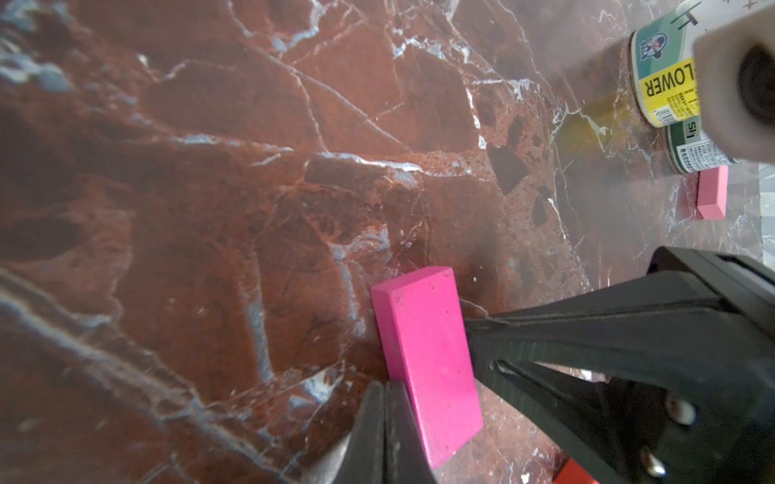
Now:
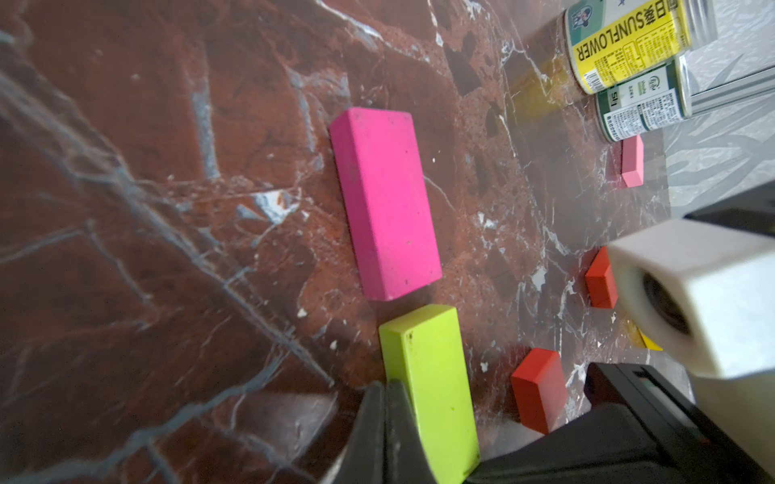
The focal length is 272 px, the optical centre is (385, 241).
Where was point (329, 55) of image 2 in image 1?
[369, 212]
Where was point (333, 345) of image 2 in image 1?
out of view
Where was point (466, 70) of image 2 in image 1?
[512, 163]
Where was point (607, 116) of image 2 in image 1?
[681, 149]
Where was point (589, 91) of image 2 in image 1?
[658, 125]
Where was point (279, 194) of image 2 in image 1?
[325, 372]
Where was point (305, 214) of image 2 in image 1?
[349, 384]
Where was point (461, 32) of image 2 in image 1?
[507, 121]
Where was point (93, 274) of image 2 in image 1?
out of view
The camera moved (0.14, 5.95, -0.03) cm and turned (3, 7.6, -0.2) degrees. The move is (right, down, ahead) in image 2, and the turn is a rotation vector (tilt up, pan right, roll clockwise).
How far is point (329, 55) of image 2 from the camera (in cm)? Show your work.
Match in image 1: (369, 212)
Lens distortion: small, but non-square pixels can throw off triangulation
Depth ~ 10.0 cm
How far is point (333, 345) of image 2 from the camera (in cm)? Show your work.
Match in image 1: out of view, so can't triangulate
Depth ~ 9.1 cm
